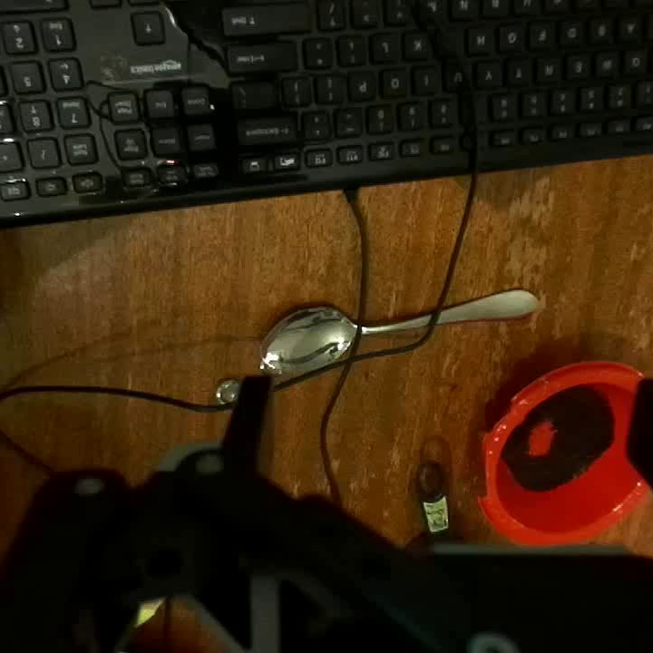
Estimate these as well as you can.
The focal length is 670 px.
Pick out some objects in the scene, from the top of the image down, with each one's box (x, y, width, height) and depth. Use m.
metal spoon: [261, 290, 278, 86]; 0.431 m
red plastic bowl: [479, 362, 169, 184]; 0.507 m

